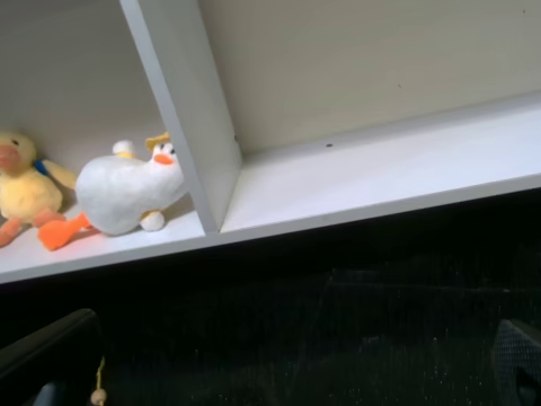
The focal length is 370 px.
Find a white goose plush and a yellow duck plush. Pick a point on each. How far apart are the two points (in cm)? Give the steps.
White goose plush: pixel (124, 192), depth ≈ 33.4 cm
Yellow duck plush: pixel (15, 186), depth ≈ 41.7 cm
Offset across the image ≈ 16.1 cm
Depth offset = 41.7 - 33.4 = 8.3 cm
Total distance = sqrt(offset across the image^2 + depth offset^2) = sqrt(16.1^2 + 8.3^2) = 18.1 cm
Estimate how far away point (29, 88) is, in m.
0.428
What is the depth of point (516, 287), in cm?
30.7
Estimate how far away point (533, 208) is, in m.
0.387
